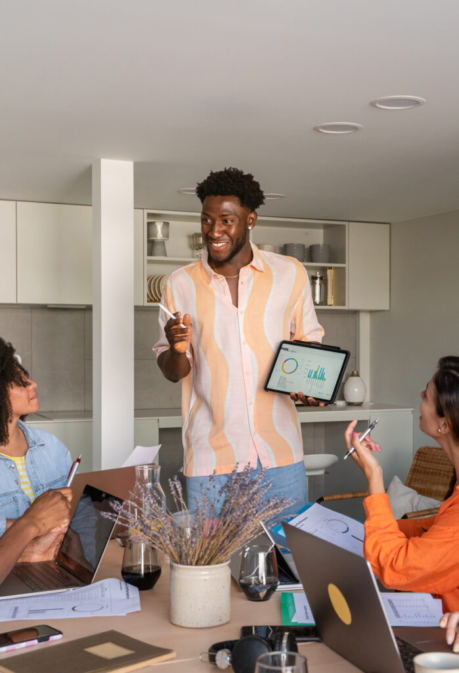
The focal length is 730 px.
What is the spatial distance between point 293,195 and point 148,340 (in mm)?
1614

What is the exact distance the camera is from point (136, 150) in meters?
3.44

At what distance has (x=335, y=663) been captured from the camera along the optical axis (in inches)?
49.3

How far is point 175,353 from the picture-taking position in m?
2.38

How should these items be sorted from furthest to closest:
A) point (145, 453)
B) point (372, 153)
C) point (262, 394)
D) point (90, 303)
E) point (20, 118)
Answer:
1. point (90, 303)
2. point (372, 153)
3. point (20, 118)
4. point (262, 394)
5. point (145, 453)

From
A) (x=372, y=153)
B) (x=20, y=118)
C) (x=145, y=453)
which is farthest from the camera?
(x=372, y=153)

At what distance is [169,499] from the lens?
5.29 m

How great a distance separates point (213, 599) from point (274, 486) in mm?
972

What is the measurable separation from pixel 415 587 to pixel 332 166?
2586 mm

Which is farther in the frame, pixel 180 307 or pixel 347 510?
pixel 347 510

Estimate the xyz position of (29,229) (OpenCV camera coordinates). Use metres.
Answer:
(-1.26, -0.67, 4.60)

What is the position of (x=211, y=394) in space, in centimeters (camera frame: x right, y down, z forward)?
(-6, 19, 242)

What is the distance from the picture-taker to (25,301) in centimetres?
466

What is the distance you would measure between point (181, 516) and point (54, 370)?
382cm

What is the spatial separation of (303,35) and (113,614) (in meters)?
1.63

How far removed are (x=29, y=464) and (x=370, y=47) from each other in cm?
164

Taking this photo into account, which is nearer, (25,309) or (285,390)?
(285,390)

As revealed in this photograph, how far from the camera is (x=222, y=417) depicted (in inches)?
94.5

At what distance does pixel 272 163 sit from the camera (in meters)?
3.65

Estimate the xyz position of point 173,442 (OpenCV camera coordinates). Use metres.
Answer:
(-0.41, 0.78, 5.35)

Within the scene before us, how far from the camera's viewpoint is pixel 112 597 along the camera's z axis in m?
1.58

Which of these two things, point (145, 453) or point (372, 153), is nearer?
point (145, 453)

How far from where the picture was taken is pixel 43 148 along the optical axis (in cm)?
337
